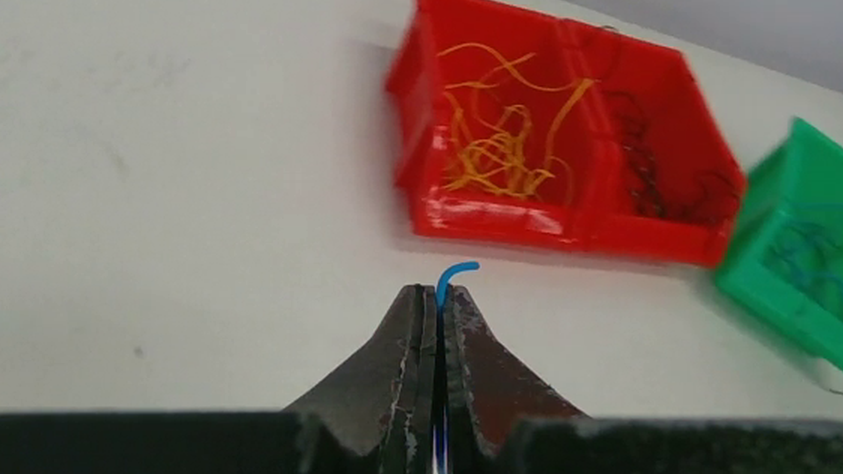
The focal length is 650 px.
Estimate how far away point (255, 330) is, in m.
0.346
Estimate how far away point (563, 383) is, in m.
0.400
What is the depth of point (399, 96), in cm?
47.7
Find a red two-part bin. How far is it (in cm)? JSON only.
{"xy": [644, 195], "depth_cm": 51.9}
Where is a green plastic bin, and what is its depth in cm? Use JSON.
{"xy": [816, 270], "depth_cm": 56.2}
